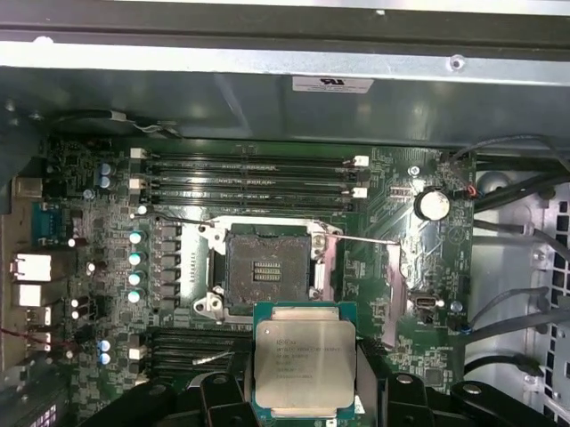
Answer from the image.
[request] Of the two, pixel (200, 256) and pixel (150, 31), which is closest to the camera?
1) pixel (150, 31) 2) pixel (200, 256)
[reply] 1)
[request] In this picture, how far from the camera is pixel (480, 335)?
1) 22 cm 2) 75 cm 3) 40 cm 4) 12 cm
[reply] 1)
[request] Tell which is farther away: pixel (259, 365) or pixel (23, 358).
1) pixel (259, 365) 2) pixel (23, 358)
[reply] 2)
[request] Kindly provide the distance between pixel (259, 365) and pixel (480, 335).
1) 15 cm 2) 29 cm
[reply] 1)
[request] Along the viewing direction, how far away is pixel (472, 368)?
1) 25 cm 2) 3 cm 3) 13 cm 4) 7 cm
[reply] 1)
